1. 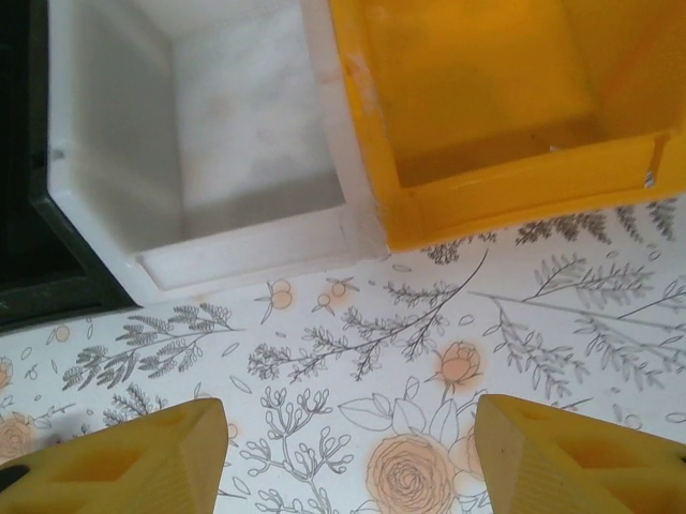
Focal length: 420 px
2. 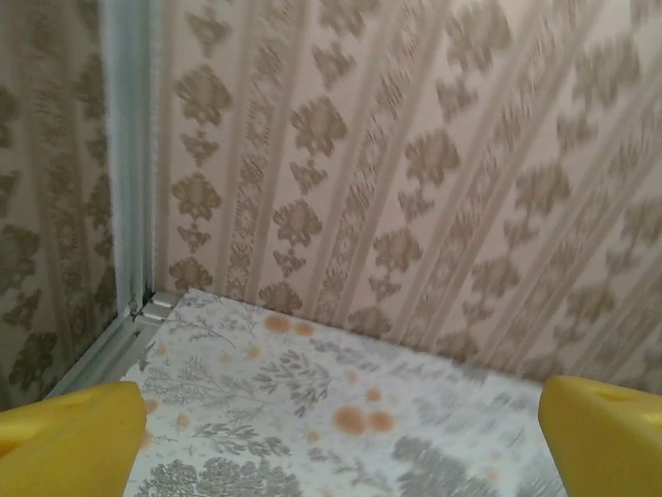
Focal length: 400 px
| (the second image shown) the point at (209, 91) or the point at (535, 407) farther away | The point at (535, 407) |
